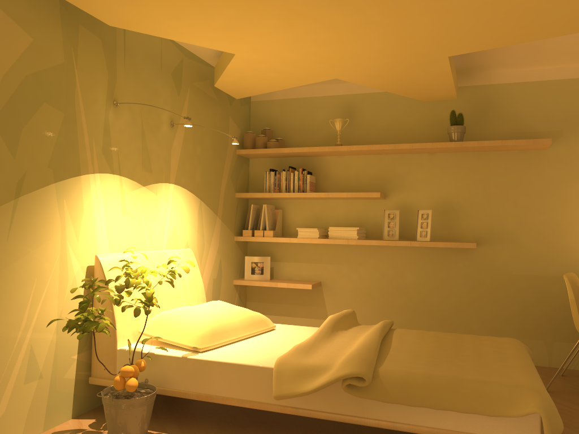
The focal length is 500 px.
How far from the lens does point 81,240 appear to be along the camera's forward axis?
2780 mm

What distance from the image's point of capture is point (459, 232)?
4.24 metres

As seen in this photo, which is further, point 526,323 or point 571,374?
point 526,323

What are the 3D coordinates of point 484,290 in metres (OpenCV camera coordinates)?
(1.62, 0.61, 4.16)

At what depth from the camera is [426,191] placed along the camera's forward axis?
4339 millimetres

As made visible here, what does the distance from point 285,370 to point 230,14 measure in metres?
1.80

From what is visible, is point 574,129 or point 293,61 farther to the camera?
point 574,129

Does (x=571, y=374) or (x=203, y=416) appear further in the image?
(x=571, y=374)

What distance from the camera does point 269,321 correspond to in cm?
331

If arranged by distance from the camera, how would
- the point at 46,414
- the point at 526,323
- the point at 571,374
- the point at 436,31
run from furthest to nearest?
the point at 526,323, the point at 571,374, the point at 436,31, the point at 46,414

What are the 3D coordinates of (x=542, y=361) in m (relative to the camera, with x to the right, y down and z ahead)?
(2.02, 1.16, 4.00)

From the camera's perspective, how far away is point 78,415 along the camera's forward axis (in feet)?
9.09

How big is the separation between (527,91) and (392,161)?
1210 mm

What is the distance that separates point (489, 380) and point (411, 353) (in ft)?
1.64

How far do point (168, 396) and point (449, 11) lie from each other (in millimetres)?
2706

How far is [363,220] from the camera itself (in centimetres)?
452

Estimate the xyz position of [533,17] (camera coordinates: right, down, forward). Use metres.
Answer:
(1.24, -1.01, 2.54)

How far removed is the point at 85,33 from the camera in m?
2.78

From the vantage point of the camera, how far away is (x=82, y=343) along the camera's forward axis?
2.80 meters

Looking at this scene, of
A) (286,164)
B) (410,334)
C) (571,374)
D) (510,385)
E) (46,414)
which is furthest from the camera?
(286,164)

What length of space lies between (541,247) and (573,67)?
1451 mm

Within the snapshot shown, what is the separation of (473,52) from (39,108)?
2979 millimetres

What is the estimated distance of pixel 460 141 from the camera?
4.05 meters
